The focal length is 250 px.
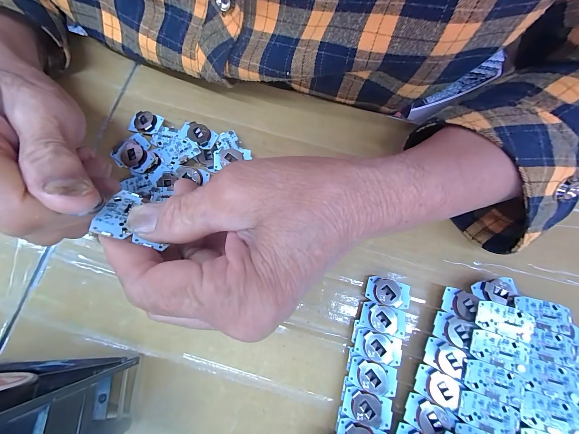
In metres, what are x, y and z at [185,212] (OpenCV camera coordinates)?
(-0.045, -0.002, 0.107)

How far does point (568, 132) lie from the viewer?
0.132m

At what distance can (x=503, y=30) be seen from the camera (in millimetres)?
129

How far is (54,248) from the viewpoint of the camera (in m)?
0.184

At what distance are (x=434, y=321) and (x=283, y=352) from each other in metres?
0.106

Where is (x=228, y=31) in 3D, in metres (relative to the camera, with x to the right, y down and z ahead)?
(-0.043, -0.131, 0.175)

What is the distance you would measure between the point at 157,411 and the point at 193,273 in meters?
0.137

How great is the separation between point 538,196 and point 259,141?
0.601 ft

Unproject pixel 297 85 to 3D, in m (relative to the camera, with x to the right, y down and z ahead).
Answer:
(0.007, -0.113, 0.212)

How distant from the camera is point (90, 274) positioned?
0.183m

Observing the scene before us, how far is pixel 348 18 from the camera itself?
142 mm

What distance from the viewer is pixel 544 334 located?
0.504 ft

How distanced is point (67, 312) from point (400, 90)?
0.285 meters

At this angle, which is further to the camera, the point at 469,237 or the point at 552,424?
the point at 469,237

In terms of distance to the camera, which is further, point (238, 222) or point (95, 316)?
point (95, 316)

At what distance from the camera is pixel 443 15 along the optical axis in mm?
121

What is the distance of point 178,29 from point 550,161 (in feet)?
0.812

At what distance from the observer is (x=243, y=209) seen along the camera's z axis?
0.097 meters

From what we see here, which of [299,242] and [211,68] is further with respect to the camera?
[211,68]

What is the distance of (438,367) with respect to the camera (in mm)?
157

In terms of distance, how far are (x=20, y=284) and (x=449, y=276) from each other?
12.31 inches
